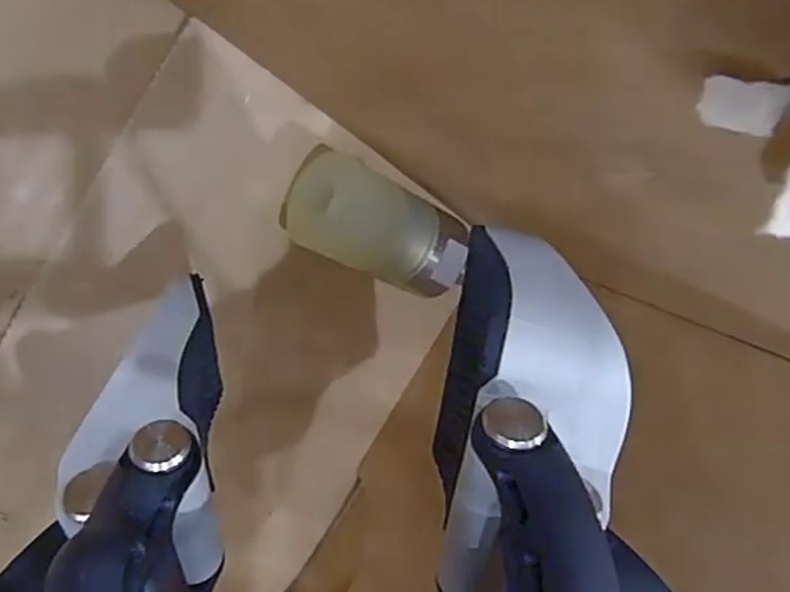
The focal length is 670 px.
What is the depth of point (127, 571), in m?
0.07
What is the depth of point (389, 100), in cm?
13.6
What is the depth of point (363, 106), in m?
0.15
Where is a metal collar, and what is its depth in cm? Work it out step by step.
Location: (366, 235)
Endpoints: (357, 271), (395, 182)
Size in the image = √((395 − 357)² + (271 − 182)²) = 97 px
Actual size ≈ 2.4 cm
Distance from the camera = focal length × actual size ÷ size in the image = 670 × 2.4 ÷ 97 = 16.6 cm
